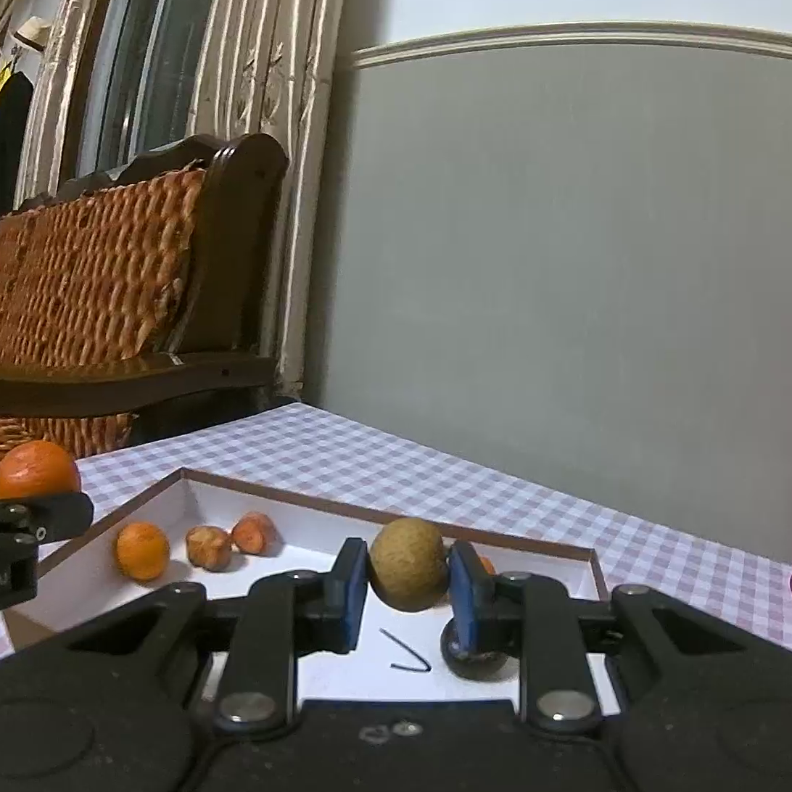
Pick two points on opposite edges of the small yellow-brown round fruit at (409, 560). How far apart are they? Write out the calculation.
Actual size ≈ 2.4 cm
Endpoints: (409, 518), (409, 611)
Apparent size = 611 - 518 = 93 px
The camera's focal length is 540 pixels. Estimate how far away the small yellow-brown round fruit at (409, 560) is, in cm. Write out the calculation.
Depth = focal length × actual size / apparent size = 540 × 2.4 / 93 = 13.9 cm
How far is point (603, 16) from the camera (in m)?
0.496
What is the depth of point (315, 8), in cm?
65.6
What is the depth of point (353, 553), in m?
0.128
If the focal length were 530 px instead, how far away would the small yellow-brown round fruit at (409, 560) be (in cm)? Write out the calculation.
Depth = focal length × actual size / apparent size = 530 × 2.4 / 93 = 13.7 cm
